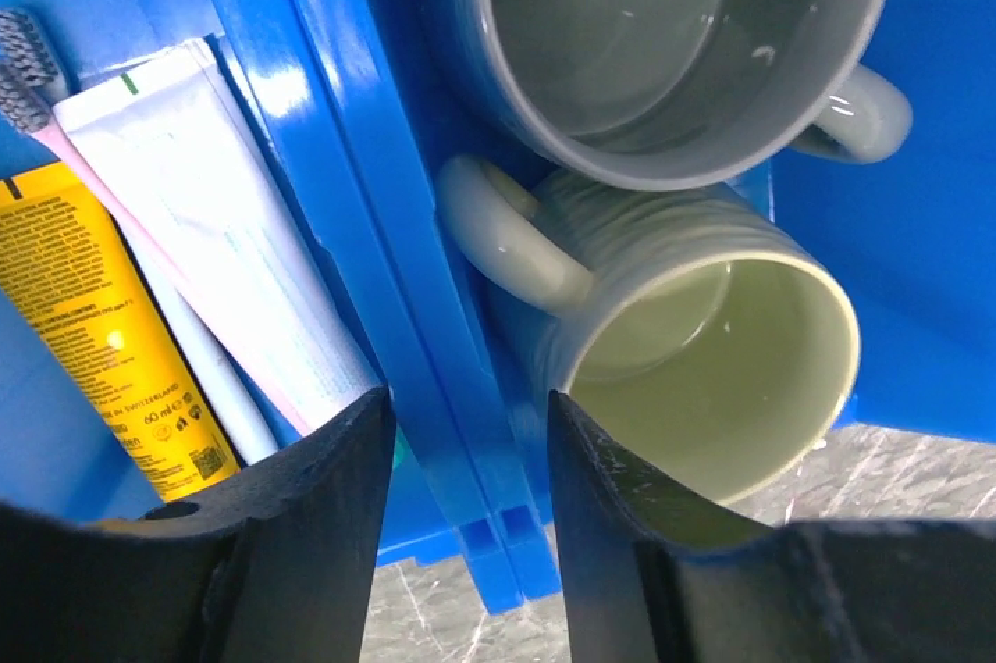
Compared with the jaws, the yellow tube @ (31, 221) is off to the left.
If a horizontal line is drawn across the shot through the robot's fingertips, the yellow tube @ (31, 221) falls above it.
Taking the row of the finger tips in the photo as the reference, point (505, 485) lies below it.
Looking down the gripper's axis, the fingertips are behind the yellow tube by 0.066 m.
